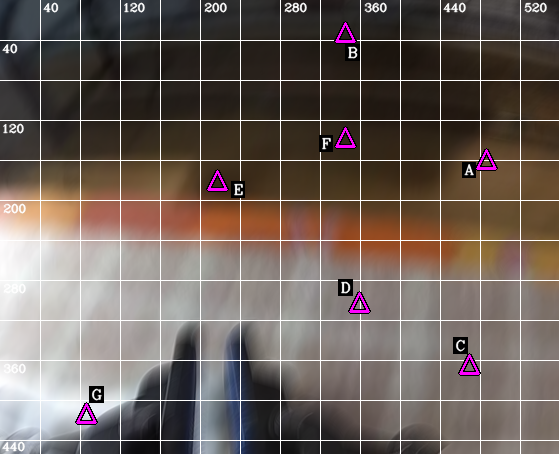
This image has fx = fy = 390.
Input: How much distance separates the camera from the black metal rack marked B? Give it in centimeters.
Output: 87.1 centimeters
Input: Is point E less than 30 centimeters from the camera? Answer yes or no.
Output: no
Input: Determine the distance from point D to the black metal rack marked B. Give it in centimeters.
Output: 90.0 centimeters
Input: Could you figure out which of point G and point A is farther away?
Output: point A
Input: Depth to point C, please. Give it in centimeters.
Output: 12.0 centimeters
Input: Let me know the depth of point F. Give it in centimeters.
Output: 66.6 centimeters
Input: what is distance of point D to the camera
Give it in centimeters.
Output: 14.1 centimeters
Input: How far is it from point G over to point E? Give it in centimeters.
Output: 53.6 centimeters
